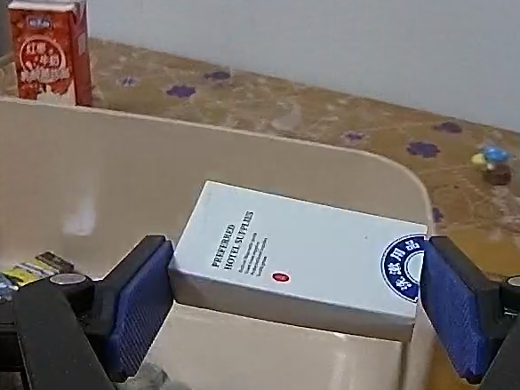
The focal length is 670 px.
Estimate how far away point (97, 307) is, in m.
0.100
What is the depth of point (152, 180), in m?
0.362
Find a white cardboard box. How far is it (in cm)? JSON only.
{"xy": [252, 253], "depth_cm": 13.4}
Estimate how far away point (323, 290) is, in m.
0.128
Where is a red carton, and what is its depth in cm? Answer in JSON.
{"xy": [45, 25], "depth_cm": 49.1}
